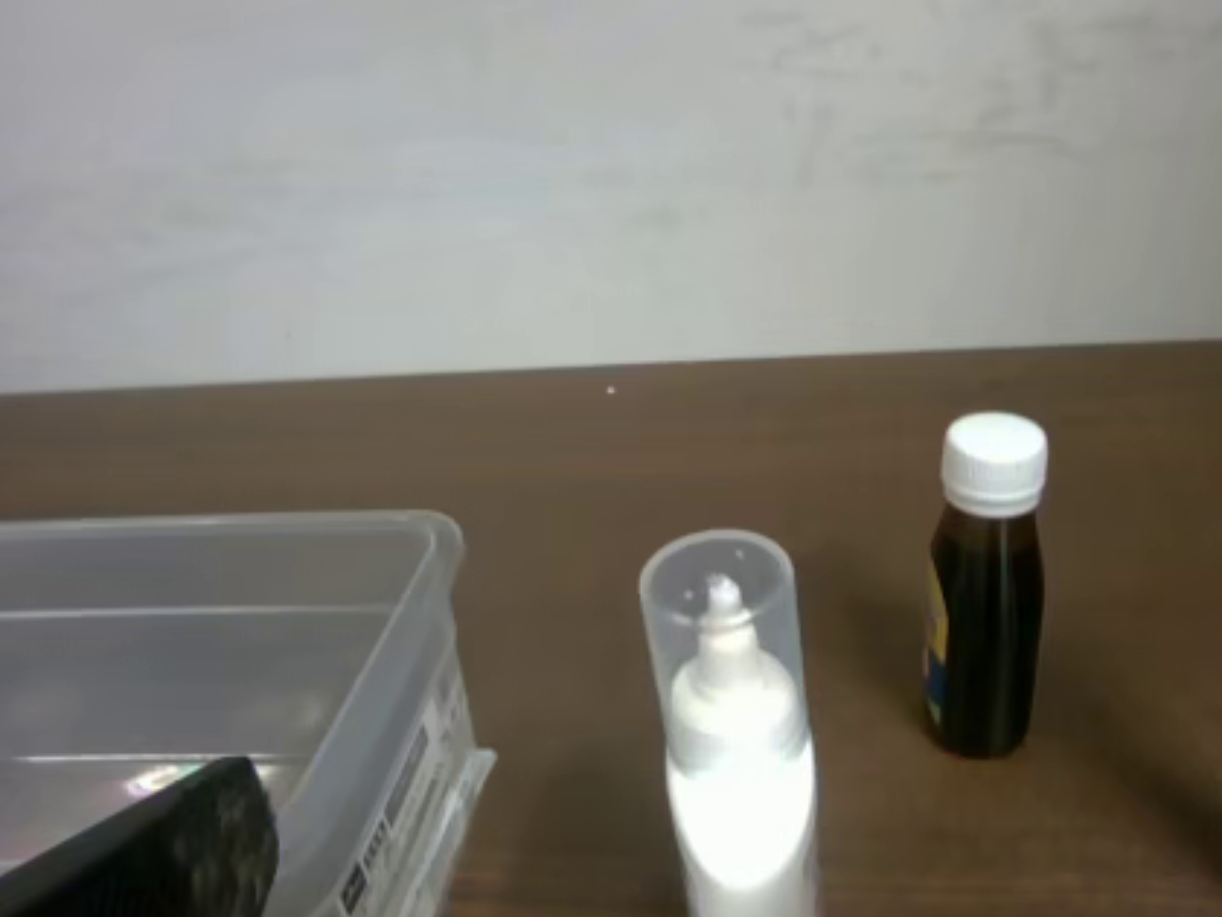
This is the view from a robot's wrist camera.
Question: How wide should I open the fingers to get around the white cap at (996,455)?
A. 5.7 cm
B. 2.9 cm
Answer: B. 2.9 cm

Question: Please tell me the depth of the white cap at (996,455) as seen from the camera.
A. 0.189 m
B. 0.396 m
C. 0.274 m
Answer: C. 0.274 m

